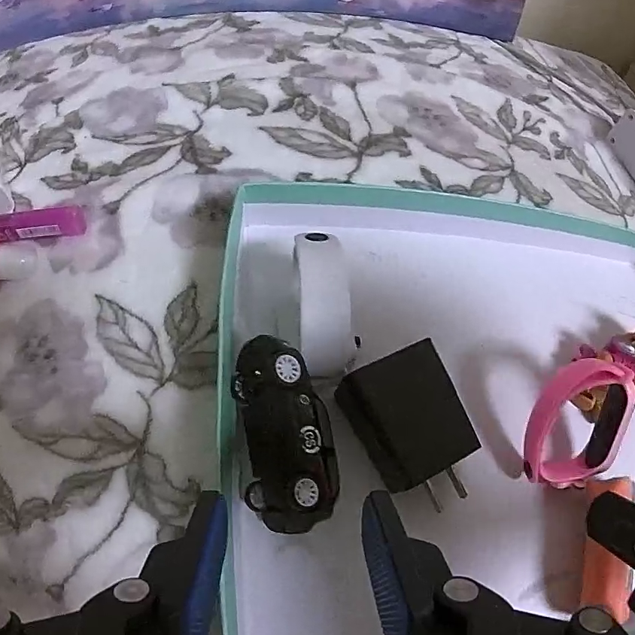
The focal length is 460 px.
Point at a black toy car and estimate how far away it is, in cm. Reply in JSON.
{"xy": [290, 441], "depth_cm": 16.2}
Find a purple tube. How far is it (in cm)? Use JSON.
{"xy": [60, 220], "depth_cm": 21.3}
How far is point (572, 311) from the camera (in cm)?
23.2
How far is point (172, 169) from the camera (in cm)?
24.4
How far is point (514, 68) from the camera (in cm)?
32.7
